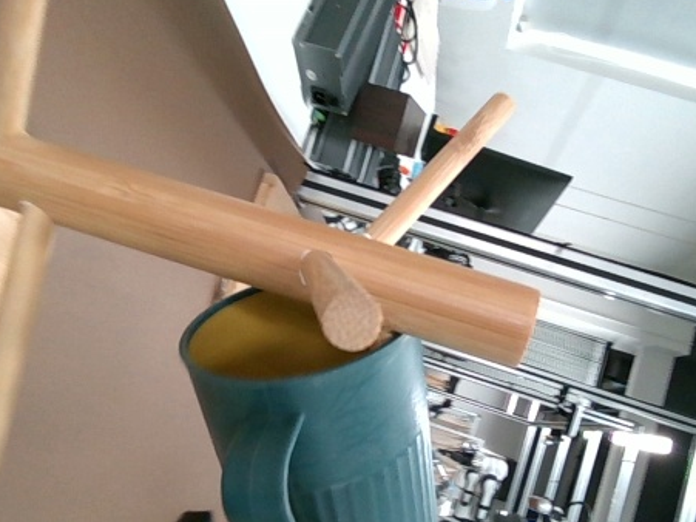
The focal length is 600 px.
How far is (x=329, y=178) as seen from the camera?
2.858 ft

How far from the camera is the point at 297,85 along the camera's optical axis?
0.777 m

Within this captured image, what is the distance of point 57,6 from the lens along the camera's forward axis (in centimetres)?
37.0

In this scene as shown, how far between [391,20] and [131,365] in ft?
2.016

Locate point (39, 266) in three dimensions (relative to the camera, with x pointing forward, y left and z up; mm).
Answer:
(188, 93, -2)

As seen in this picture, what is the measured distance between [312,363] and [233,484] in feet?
0.139

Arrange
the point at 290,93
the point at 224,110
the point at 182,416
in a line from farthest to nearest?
the point at 290,93
the point at 182,416
the point at 224,110

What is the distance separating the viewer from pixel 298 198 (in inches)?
34.12

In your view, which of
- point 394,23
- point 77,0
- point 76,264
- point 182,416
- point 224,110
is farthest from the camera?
point 394,23

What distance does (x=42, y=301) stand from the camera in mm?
423

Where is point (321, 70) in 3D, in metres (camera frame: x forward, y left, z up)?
(0.754, 0.030, 0.232)

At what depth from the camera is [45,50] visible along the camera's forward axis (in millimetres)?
369

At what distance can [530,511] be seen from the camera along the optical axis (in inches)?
44.28

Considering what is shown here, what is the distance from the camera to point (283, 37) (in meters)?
0.692

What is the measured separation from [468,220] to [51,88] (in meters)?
0.561

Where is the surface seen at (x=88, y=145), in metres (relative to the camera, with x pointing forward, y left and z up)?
(0.428, 0.176, 0.078)

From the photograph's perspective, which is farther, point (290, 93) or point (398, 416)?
point (290, 93)

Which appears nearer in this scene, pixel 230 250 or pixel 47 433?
pixel 230 250

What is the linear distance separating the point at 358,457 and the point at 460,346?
1.77 inches

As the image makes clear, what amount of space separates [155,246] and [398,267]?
73 mm

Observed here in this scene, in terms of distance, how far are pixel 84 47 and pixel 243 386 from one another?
12.57 inches

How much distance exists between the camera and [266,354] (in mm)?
186

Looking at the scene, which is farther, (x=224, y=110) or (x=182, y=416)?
(x=182, y=416)
